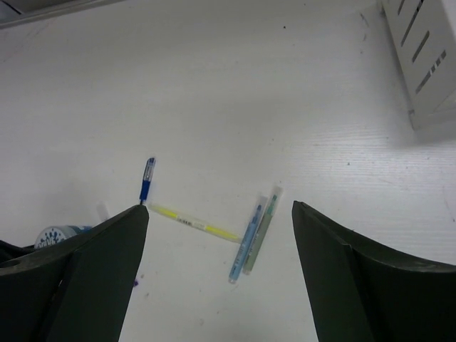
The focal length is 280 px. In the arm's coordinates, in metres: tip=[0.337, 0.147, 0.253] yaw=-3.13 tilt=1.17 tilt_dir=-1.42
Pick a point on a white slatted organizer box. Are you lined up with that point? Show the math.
White slatted organizer box: pixel (422, 24)
Where the gripper would land if lowered vertically: (283, 233)
Gap right in the picture: about 0.161 m
Gap up in the picture: about 0.188 m
Picture right, in the arm's axes = (cos(yaw), sin(yaw)) = (cos(-3.13), sin(-3.13)) = (-1.000, -0.012)
Picture up, in the arm's axes = (-sin(yaw), cos(yaw)) = (0.012, -1.000)
Move = gap right * picture right + gap up * picture up = 0.161 * (-1.000, -0.012) + 0.188 * (0.012, -1.000) = (-0.159, -0.190) m
Goal = tip + move = (0.337, 0.147) + (-0.159, -0.190) = (0.178, -0.043) m
Length of the move = sqrt((-0.159)^2 + (-0.190)^2) = 0.248 m
Lined up (within 0.02 m)? 0.248 >= 0.02, so no
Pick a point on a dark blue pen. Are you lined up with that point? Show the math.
Dark blue pen: pixel (151, 163)
Where the gripper would land if lowered vertically: (283, 233)
Gap right in the picture: about -0.194 m
Gap up in the picture: about 0.111 m
Picture right, in the arm's axes = (cos(yaw), sin(yaw)) = (cos(-3.13), sin(-3.13)) = (-1.000, -0.012)
Picture up, in the arm's axes = (-sin(yaw), cos(yaw)) = (0.012, -1.000)
Move = gap right * picture right + gap up * picture up = -0.194 * (-1.000, -0.012) + 0.111 * (0.012, -1.000) = (0.195, -0.109) m
Goal = tip + move = (0.337, 0.147) + (0.195, -0.109) = (0.532, 0.038) m
Length of the move = sqrt(0.195^2 + (-0.109)^2) = 0.223 m
Lined up (within 0.02 m)? 0.223 >= 0.02, so no
